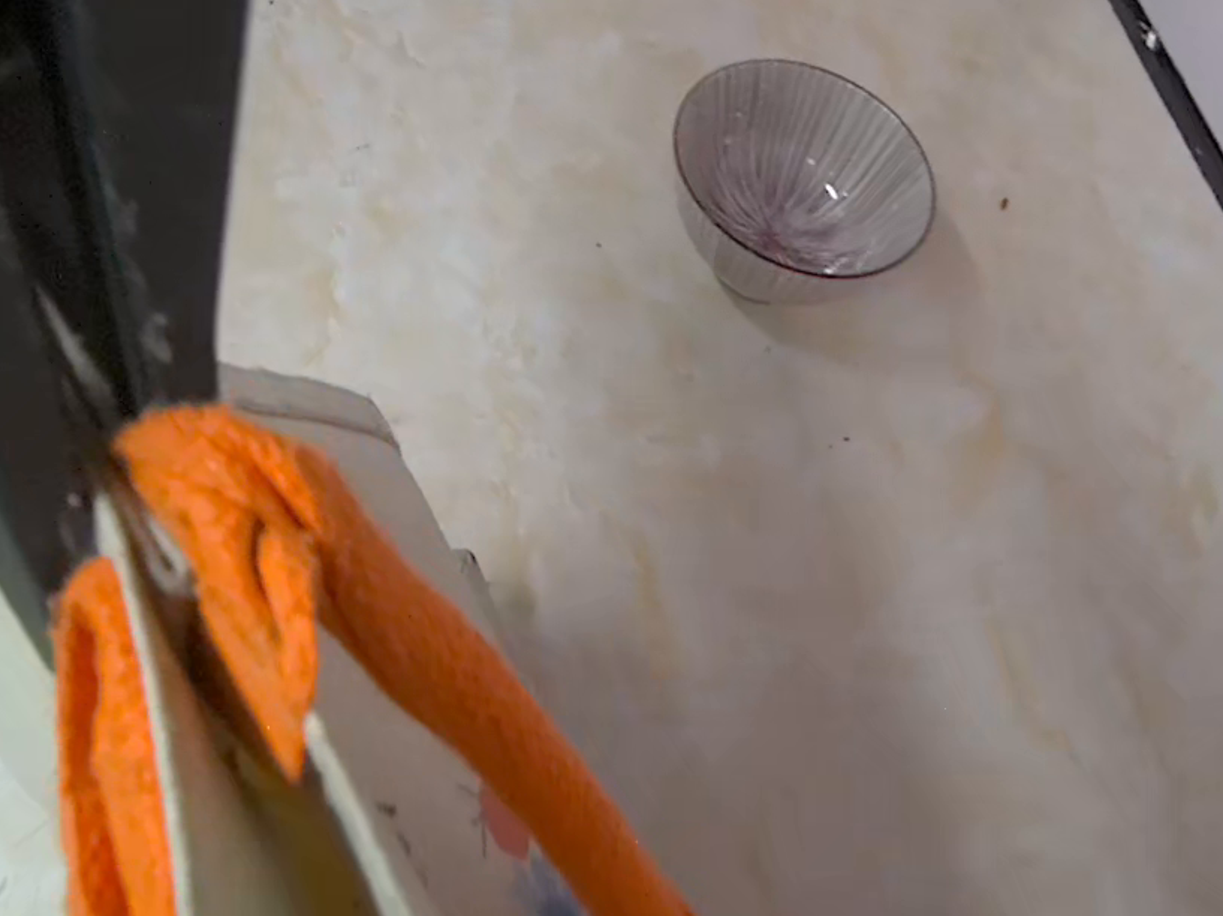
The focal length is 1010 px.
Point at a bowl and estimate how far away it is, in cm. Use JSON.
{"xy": [800, 165], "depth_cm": 46.6}
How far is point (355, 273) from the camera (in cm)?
43.8
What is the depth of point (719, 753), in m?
0.369
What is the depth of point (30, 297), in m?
0.093
